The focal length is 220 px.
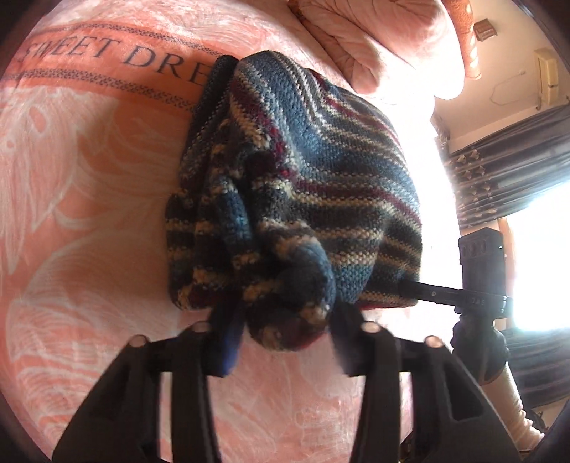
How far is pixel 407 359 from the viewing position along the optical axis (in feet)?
0.202

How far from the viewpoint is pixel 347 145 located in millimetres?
168

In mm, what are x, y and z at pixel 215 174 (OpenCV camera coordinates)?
(-42, -35, 121)

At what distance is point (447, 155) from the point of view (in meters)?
2.042

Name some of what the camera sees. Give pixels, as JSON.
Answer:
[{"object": "printed lettering", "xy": [118, 53]}, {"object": "striped knit garment", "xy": [296, 185]}, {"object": "pink blanket", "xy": [89, 214]}, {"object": "pink pillow", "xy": [374, 43]}]

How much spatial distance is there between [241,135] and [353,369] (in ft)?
0.420

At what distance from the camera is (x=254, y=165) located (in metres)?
0.118

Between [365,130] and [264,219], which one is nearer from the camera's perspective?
[264,219]

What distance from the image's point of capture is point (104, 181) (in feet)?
0.369

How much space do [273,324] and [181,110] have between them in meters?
0.188

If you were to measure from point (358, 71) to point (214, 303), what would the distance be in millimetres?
509

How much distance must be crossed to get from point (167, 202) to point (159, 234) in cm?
2.2

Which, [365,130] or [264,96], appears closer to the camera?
[264,96]

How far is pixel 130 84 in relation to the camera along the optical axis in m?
0.127

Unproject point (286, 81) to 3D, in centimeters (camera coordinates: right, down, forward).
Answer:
(0.0, -11.3, 13.3)

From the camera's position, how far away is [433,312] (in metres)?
0.363

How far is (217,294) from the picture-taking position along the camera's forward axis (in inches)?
4.54

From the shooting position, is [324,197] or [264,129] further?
[324,197]
